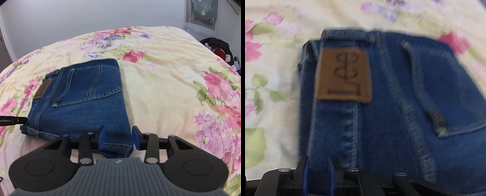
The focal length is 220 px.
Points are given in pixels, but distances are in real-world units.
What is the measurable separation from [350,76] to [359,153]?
8.1 cm

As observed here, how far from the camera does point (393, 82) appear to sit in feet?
0.764

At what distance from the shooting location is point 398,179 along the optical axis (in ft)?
0.309

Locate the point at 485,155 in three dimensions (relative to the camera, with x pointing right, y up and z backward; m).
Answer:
(0.132, -0.058, -0.203)

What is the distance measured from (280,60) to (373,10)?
23.0cm

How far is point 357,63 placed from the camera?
0.232m

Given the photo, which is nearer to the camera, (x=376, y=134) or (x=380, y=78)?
(x=376, y=134)

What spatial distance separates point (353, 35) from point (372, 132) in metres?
0.128

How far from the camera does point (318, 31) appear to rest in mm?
316

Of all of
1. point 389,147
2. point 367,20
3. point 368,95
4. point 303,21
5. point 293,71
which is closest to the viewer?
point 389,147

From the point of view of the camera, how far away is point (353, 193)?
0.311ft

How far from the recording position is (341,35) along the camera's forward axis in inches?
9.94

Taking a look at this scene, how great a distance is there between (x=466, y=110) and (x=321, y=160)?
0.600 ft

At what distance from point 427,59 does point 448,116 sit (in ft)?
0.304

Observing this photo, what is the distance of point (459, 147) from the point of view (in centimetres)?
19.8

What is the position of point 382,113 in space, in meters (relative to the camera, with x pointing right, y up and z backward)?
(0.016, -0.014, -0.201)

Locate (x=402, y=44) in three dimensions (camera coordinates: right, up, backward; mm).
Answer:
(51, 71, -281)

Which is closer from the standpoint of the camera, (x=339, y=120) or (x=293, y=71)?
(x=339, y=120)

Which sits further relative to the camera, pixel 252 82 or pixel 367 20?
pixel 367 20

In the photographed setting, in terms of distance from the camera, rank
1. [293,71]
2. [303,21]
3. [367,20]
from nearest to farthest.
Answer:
1. [293,71]
2. [303,21]
3. [367,20]

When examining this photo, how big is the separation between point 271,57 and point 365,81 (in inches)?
5.08

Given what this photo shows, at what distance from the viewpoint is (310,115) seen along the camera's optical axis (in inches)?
7.72

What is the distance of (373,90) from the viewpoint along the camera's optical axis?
217 millimetres
